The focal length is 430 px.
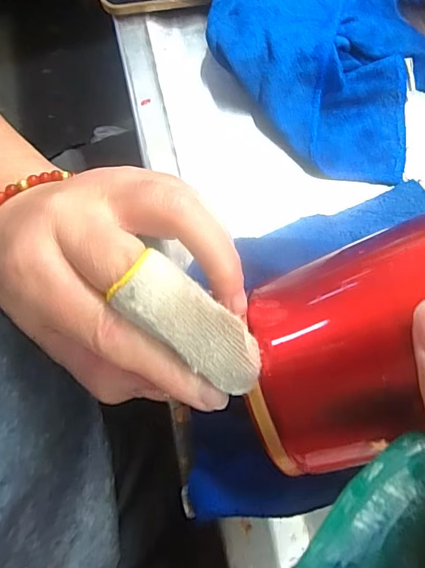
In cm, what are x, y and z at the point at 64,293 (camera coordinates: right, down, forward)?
(-5.0, 0.0, 15.7)

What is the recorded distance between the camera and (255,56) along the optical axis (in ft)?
0.819

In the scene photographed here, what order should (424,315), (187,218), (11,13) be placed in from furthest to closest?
(11,13), (187,218), (424,315)

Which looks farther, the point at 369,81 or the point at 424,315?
the point at 369,81

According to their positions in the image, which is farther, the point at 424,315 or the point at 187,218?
the point at 187,218

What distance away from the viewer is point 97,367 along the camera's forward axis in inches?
7.28

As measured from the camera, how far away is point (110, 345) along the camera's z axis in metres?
0.155

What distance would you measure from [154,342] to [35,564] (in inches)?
5.78

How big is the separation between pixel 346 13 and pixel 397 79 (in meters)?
0.056

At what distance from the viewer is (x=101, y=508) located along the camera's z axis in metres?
0.267

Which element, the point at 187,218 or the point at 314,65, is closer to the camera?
the point at 187,218

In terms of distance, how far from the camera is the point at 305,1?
9.50 inches

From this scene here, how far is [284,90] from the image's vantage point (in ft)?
0.834

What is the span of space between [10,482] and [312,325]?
0.138 metres

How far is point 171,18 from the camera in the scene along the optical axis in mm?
291

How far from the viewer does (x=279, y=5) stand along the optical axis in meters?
0.240

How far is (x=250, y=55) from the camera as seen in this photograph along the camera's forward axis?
0.250m

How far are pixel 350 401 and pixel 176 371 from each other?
0.065 m

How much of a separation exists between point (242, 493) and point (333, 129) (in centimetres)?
21.2

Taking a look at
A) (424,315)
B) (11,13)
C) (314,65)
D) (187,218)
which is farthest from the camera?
(11,13)

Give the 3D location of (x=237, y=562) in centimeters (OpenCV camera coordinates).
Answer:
(1.5, 12.9, 25.1)

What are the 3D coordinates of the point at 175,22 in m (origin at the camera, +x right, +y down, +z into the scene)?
(-0.028, -0.199, 0.292)

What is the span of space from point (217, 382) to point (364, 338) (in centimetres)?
6.0
